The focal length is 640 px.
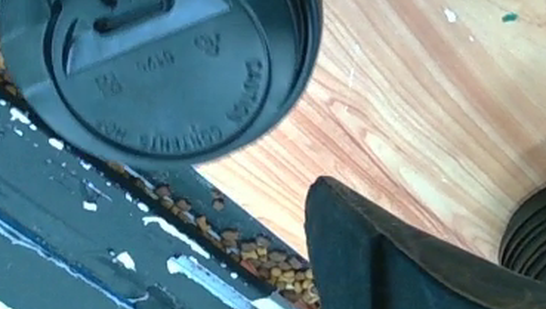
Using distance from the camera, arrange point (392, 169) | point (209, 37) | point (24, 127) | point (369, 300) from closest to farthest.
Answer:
point (369, 300)
point (209, 37)
point (24, 127)
point (392, 169)

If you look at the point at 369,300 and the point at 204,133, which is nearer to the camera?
the point at 369,300

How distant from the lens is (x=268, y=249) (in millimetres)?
385

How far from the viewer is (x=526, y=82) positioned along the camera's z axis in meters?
0.308

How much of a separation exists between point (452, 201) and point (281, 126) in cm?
10.1

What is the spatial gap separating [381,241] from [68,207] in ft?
0.861

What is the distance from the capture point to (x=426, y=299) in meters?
0.082

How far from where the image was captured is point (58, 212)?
333mm

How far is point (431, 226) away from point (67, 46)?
24.9 centimetres

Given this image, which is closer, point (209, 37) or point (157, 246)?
point (209, 37)

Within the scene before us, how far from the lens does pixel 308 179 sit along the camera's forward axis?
0.332m

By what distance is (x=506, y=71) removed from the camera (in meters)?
0.304

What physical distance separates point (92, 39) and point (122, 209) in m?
0.190

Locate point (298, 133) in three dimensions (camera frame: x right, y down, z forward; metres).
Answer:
(0.011, -0.010, 0.314)

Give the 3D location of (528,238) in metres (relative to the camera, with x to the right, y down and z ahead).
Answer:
(0.120, 0.039, 0.331)

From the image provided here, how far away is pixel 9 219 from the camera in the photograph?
333 millimetres

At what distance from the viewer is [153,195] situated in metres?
0.348

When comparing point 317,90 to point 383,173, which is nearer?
point 317,90

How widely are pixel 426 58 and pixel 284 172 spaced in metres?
0.088

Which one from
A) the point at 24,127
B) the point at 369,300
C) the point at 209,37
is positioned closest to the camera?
the point at 369,300

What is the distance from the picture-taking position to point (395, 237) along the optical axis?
10.4cm

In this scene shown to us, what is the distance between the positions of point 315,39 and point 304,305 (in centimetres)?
27.0

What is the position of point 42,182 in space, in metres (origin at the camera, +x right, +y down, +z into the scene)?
(-0.121, 0.015, 0.320)
